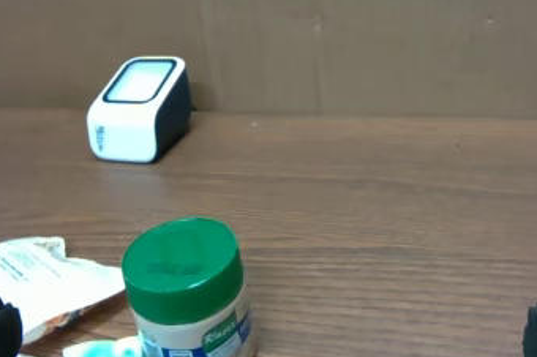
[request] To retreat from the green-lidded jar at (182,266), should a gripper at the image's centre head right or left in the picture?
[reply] Right
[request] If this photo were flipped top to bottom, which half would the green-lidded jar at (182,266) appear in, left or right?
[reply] Left
